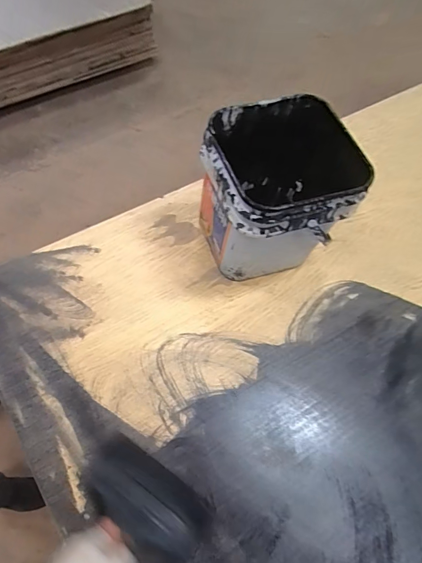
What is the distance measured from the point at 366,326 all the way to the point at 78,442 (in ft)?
1.726

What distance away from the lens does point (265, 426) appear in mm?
561

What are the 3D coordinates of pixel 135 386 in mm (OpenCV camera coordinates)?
(-124, 173, 558)

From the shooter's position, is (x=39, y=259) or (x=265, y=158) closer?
(x=39, y=259)

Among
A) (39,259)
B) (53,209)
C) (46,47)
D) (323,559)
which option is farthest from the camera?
(46,47)

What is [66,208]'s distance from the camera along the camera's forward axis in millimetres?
1579

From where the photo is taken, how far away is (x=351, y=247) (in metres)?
0.786

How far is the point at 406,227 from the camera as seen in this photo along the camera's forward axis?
2.729ft

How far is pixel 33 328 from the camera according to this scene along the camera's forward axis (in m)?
0.578

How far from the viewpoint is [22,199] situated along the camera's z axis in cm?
155.2

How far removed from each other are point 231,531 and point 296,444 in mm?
162

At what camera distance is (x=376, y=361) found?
65.3 cm

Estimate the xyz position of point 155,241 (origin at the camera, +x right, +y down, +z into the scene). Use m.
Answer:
(-0.113, -0.069, 0.714)

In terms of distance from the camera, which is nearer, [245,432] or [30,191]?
[245,432]

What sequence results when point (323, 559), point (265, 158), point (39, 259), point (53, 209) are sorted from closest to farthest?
1. point (323, 559)
2. point (39, 259)
3. point (265, 158)
4. point (53, 209)

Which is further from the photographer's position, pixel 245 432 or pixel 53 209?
pixel 53 209

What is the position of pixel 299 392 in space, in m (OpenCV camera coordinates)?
(0.140, 0.187, 0.602)

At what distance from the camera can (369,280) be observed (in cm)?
74.4

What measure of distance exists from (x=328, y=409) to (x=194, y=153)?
148.3 centimetres

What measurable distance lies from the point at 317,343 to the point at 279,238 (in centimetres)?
20.3

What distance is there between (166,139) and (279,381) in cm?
150.1

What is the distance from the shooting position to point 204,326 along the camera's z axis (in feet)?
2.081

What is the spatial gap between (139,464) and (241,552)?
0.595ft
